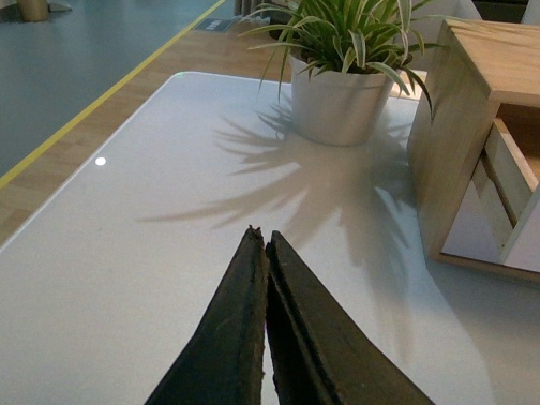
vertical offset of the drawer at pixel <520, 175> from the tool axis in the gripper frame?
down: 4.0 in
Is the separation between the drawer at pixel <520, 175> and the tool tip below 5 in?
no
